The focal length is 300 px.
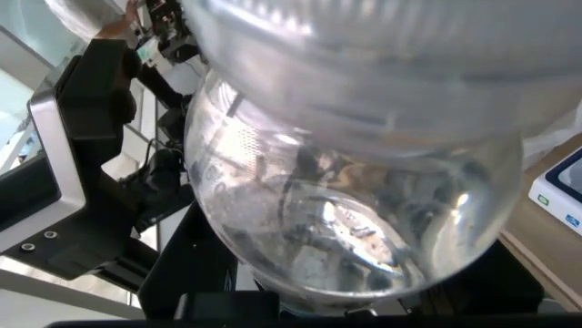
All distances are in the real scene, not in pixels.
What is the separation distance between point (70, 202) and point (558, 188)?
611 millimetres

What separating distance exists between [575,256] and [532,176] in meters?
0.143

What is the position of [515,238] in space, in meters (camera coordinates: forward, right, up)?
(0.492, 0.379, -0.130)

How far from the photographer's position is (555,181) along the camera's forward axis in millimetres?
451

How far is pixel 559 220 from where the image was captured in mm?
470

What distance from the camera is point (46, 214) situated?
19.9 centimetres

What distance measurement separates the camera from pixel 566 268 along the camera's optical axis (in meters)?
0.438

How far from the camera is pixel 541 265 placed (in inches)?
17.90

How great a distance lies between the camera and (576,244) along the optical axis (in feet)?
1.463

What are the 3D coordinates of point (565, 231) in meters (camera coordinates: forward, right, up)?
(0.460, 0.433, -0.112)

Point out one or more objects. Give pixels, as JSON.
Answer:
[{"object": "clear bottle", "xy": [364, 210]}]

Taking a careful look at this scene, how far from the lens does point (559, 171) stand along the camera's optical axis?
45.4 centimetres

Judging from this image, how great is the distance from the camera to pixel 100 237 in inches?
9.40
